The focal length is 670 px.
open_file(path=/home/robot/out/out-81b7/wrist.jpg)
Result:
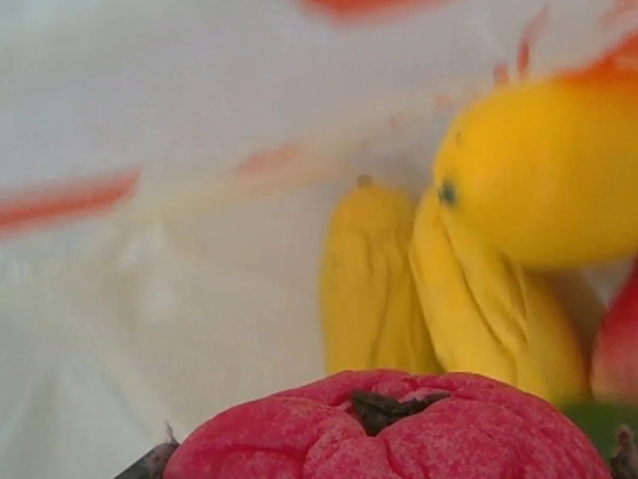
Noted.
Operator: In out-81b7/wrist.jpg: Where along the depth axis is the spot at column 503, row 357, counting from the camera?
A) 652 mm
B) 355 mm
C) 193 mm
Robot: C
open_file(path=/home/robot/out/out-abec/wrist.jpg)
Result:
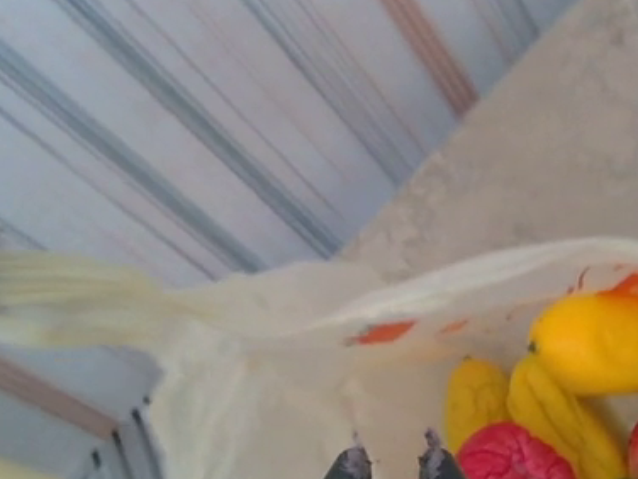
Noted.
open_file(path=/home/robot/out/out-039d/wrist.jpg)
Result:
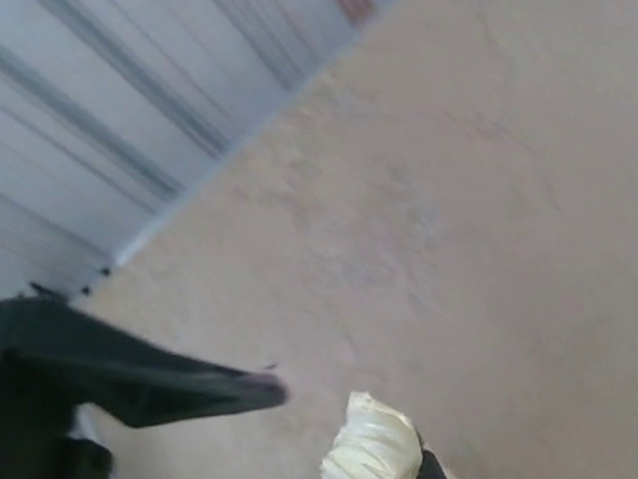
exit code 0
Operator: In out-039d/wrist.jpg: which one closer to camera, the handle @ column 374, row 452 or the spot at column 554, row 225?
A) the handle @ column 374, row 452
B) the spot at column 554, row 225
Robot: A
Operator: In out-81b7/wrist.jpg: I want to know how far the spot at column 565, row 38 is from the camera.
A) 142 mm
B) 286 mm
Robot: B
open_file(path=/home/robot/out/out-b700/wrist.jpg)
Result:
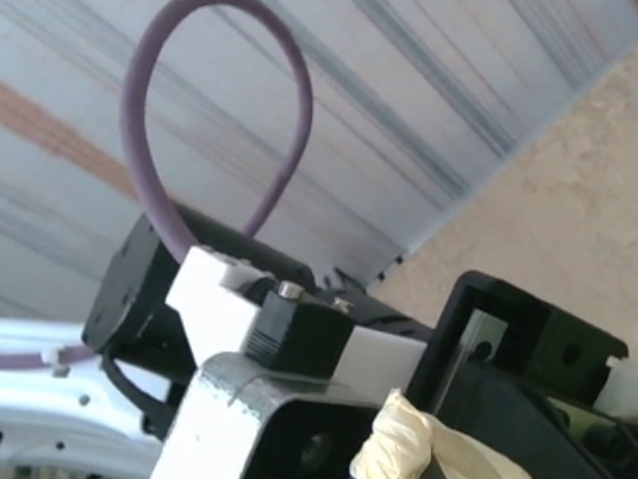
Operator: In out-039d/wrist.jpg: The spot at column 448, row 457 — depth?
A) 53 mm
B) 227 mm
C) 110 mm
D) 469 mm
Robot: D
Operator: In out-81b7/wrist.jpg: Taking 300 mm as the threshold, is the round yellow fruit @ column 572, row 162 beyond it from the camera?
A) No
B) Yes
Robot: A
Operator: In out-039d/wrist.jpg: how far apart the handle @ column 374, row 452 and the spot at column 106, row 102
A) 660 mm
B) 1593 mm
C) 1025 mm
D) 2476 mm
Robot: A
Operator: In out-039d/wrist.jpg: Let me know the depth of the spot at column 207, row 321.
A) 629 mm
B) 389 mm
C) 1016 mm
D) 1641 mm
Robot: A
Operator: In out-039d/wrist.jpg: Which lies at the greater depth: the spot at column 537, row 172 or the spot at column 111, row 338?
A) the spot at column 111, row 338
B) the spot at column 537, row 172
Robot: B
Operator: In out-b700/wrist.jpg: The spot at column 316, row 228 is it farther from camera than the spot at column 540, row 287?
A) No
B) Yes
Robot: B
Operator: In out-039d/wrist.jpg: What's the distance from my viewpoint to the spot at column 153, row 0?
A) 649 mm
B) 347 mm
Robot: A
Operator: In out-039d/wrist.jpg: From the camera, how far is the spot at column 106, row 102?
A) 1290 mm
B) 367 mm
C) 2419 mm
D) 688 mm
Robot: D
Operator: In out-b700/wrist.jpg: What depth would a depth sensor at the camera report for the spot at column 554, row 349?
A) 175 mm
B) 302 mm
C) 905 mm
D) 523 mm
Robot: A
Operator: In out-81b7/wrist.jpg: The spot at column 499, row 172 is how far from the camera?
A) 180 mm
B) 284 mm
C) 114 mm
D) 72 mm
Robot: A
